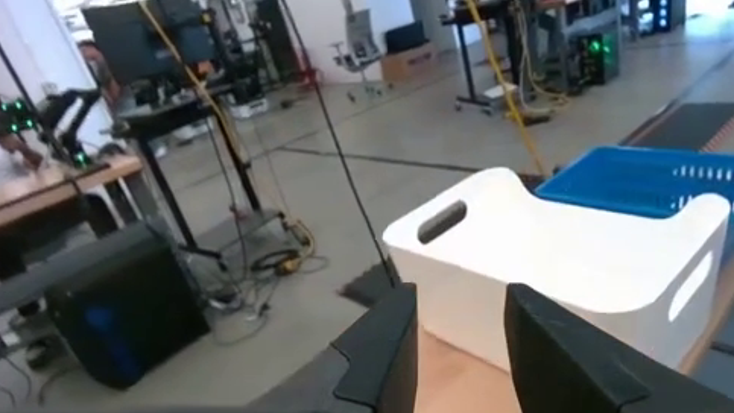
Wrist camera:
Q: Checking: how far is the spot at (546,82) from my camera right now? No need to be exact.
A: approximately 14 feet
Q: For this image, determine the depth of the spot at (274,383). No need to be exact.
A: approximately 6 feet
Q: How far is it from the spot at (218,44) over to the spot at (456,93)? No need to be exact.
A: approximately 9 feet
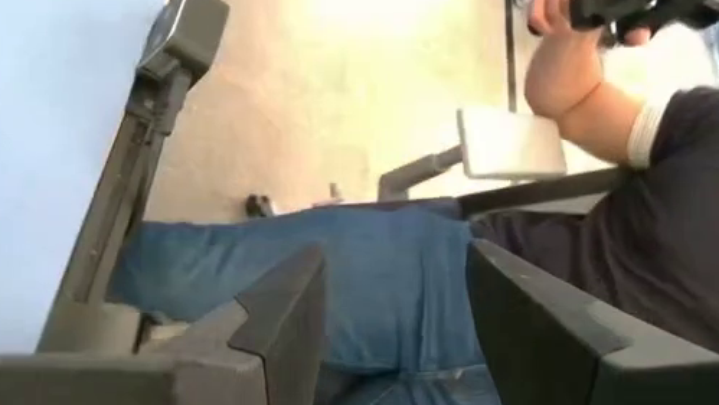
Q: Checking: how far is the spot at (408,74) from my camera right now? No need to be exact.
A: approximately 5 feet
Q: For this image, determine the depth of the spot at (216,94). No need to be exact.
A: approximately 4 feet
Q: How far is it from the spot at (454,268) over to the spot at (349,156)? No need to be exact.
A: approximately 3 feet
